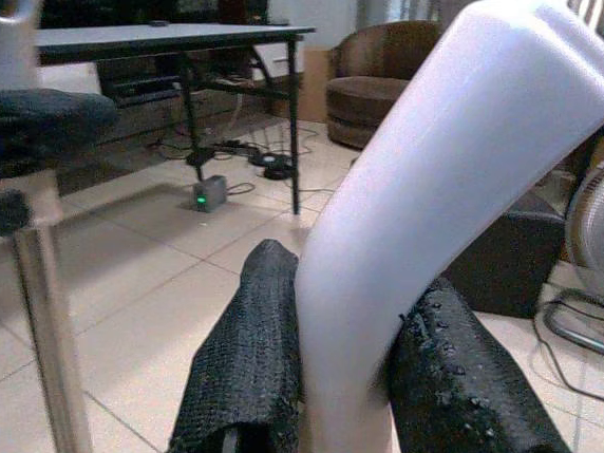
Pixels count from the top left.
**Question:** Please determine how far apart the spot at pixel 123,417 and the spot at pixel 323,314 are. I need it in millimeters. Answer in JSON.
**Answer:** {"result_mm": 859}

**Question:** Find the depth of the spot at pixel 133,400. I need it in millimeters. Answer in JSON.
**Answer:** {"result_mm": 816}

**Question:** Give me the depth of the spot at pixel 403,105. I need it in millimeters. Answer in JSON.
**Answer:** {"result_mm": 69}

